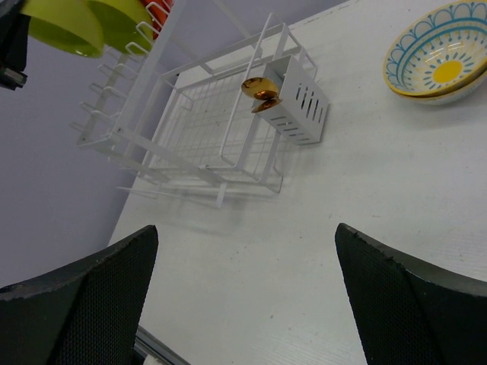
With respect to the fingers, the bowl at column 438, row 55 is located on the right.
The bowl at column 438, row 55 lies ahead of the gripper tips, along the gripper axis, by 11.4 in.
